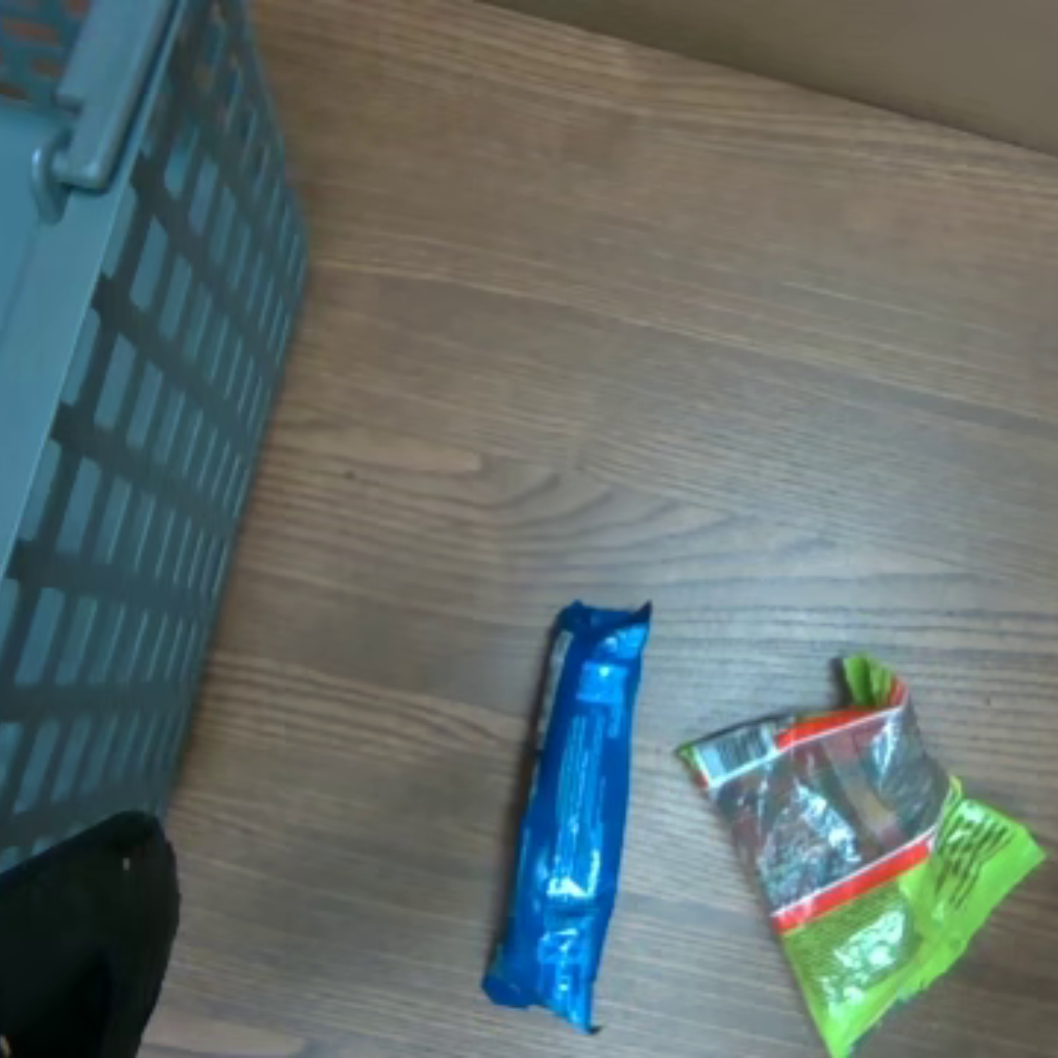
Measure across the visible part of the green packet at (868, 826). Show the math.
Actual size: about 14.2 cm
Opposite edges: (808, 714), (945, 970)
Size in pixels = sqrt((945 - 808)^2 + (970 - 714)^2) = 290 px
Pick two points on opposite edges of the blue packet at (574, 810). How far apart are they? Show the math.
Actual size: about 4.4 cm
Opposite edges: (528, 803), (624, 819)
Size in pixels = sqrt((624 - 528)^2 + (819 - 803)^2) = 97 px
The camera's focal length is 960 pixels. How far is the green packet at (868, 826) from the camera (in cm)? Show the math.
Depth = focal length * actual size / size in pixels = 960 * 14.2 / 290 = 47.0 cm
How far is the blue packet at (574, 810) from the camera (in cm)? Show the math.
Depth = focal length * actual size / size in pixels = 960 * 4.4 / 97 = 43.5 cm
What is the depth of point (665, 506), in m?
0.496
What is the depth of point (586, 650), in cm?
43.7
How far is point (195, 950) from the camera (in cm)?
43.4
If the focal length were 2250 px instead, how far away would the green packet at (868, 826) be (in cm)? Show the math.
Depth = focal length * actual size / size in pixels = 2250 * 14.2 / 290 = 110.2 cm
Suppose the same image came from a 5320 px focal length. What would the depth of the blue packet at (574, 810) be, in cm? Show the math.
Depth = focal length * actual size / size in pixels = 5320 * 4.4 / 97 = 241.3 cm
